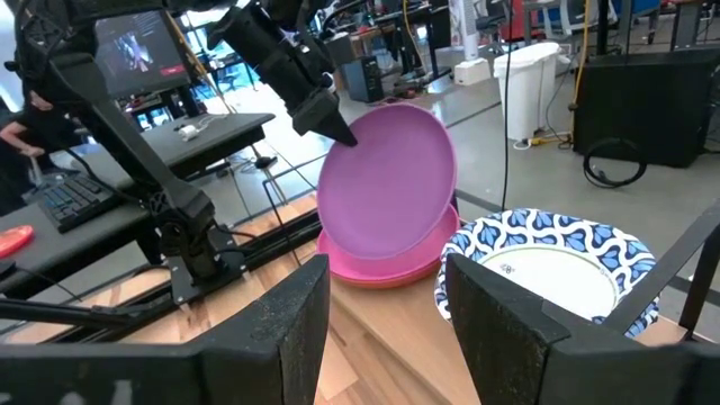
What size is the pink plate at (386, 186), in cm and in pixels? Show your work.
Actual span ≈ 19.5 cm
Opposite edges: (351, 253), (423, 109)
Span in pixels = sqrt((423 - 351)^2 + (253 - 109)^2) = 161 px
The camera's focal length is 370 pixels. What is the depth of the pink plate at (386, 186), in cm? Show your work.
Distance = focal length * actual span / span in pixels = 370 * 19.5 / 161 = 44.8 cm
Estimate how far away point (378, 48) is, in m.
5.082
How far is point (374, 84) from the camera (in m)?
4.779
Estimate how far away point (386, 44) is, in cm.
487.0
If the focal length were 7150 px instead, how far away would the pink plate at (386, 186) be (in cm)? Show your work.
Distance = focal length * actual span / span in pixels = 7150 * 19.5 / 161 = 866.0 cm
